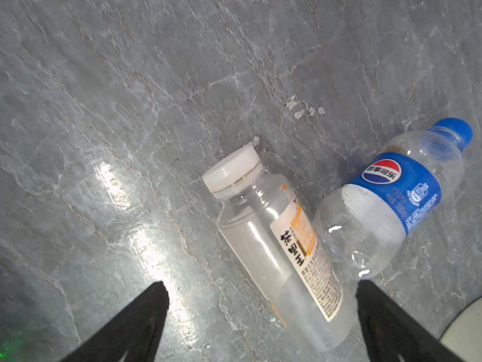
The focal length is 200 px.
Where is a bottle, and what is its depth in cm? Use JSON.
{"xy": [367, 216], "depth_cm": 14.3}
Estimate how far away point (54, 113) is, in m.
0.136
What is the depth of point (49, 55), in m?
0.132
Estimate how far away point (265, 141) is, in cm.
17.3
